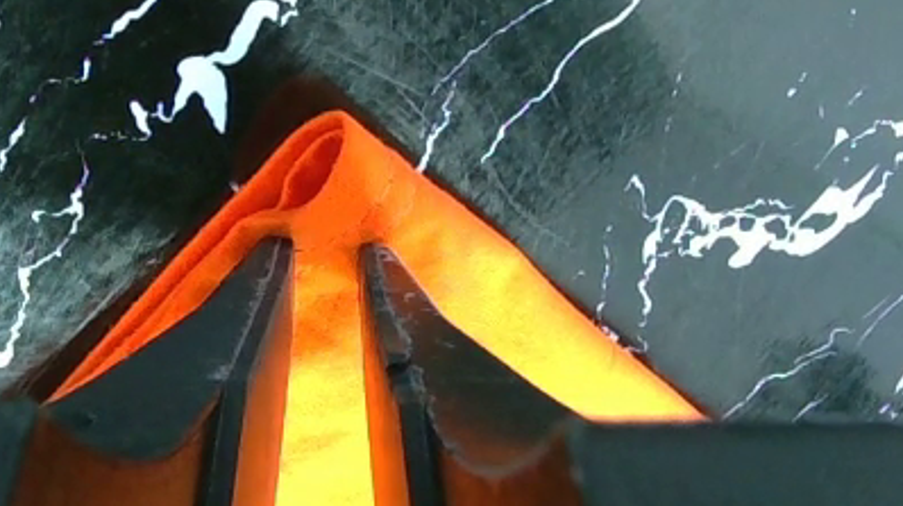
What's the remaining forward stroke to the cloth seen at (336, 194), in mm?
Estimated 6 mm.

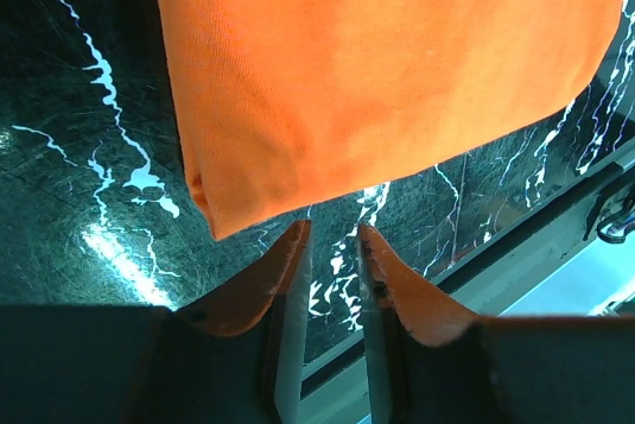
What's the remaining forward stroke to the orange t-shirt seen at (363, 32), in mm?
Estimated 33 mm.

